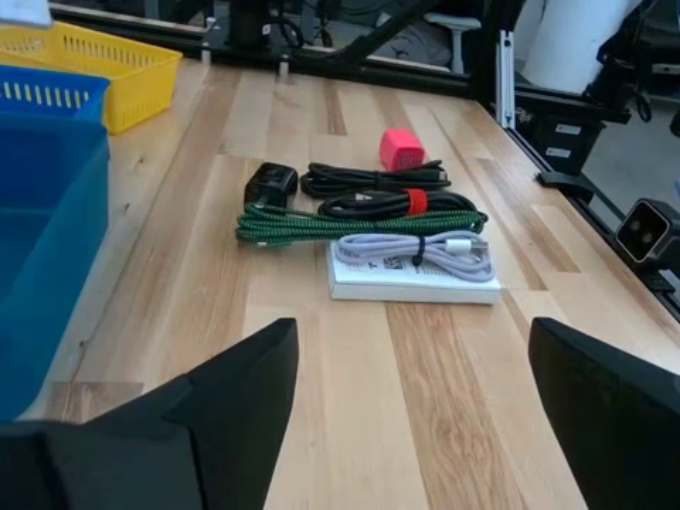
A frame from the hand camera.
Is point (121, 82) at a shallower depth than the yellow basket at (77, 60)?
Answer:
yes
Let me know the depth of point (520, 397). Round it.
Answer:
28 cm
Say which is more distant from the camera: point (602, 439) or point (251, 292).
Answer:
point (251, 292)
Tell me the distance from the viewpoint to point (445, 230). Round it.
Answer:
35 cm
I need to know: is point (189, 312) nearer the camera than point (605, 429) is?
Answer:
no
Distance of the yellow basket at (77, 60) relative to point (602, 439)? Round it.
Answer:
63 cm
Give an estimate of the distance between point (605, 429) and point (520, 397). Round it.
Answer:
22 cm
